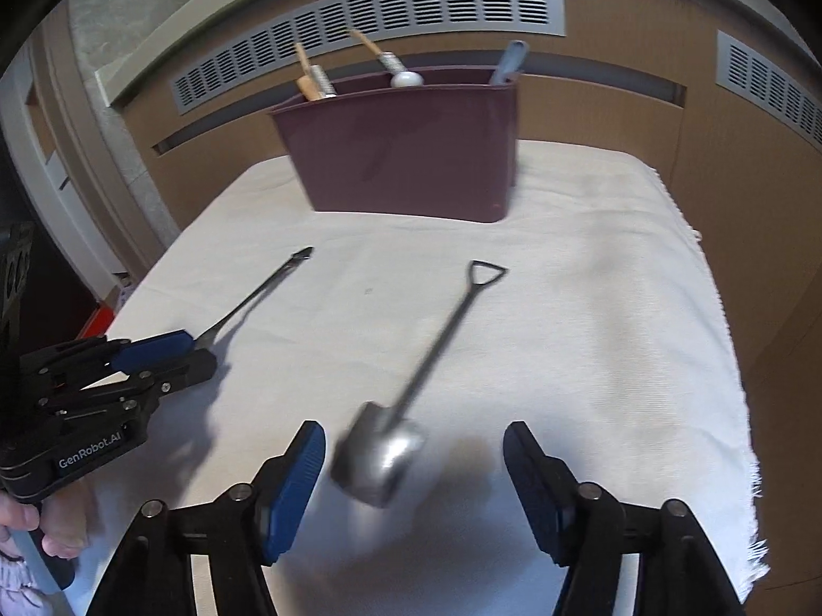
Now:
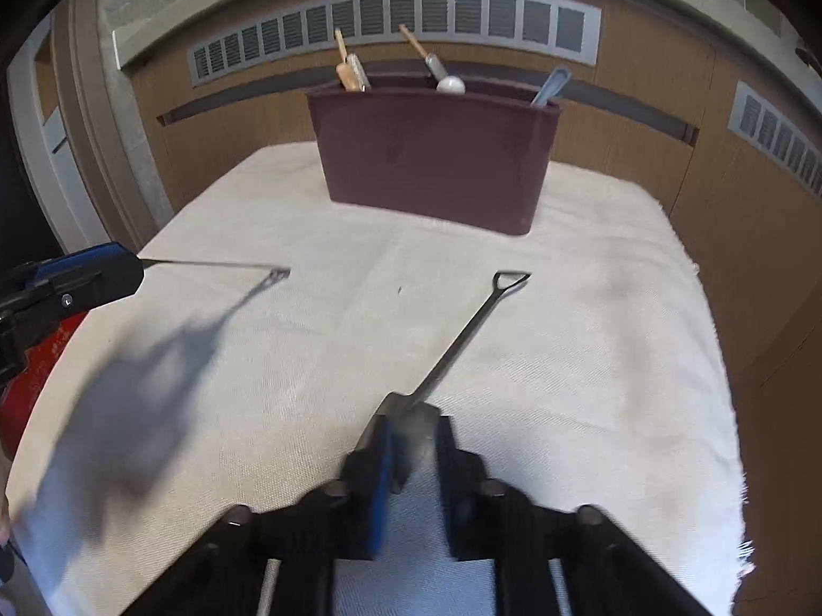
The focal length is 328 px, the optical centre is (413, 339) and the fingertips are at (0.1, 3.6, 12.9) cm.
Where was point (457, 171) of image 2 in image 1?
[422, 165]
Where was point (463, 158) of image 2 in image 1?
[426, 151]
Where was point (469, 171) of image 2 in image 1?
[434, 163]
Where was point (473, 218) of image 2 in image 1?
[446, 210]
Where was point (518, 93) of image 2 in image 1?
[478, 76]
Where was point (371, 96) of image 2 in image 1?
[334, 103]
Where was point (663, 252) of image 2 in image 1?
[655, 221]
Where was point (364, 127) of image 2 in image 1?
[332, 134]
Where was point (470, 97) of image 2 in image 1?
[427, 88]
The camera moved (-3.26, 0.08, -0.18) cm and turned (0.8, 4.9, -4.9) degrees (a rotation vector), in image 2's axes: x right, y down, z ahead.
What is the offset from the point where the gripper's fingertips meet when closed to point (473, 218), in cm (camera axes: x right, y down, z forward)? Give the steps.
Match in image 1: (446, 210)
Lens distortion: small
Without the rotation = (446, 210) rotated by (-0.8, -4.9, 4.9) degrees = (428, 218)
Shift in x = 428 - 473 = -45 px
Pixels from centre = 428 - 413 = 15 px
Depth = (focal length * move right - pixels from centre * move ahead) / shift = (328 * (-3.26) - 15 * (-0.18)) / (-45) = (-1069.28 - (-2.7)) / (-45) = -1066.58 / (-45) = 23.7 cm
Right of the camera ~ 4.7 cm
Down from the camera ~ -9.4 cm
Offset = (right, down, depth) - fingertips = (4.7, -9.4, 23.7) - (0.1, 3.6, 12.9) = (4.6, -13.0, 10.8) cm
Between the fingers? no
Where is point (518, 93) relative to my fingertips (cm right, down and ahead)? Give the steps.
Match in image 1: (478, 76)
Lens distortion: too large to triangulate
Estimated depth ~ 19.7 cm
Right of the camera ~ 8.4 cm
Down from the camera ~ -19.6 cm
Offset = (right, down, depth) - fingertips = (8.4, -19.6, 19.7) - (0.1, 3.6, 12.9) = (8.3, -23.2, 6.8) cm
Between the fingers? no
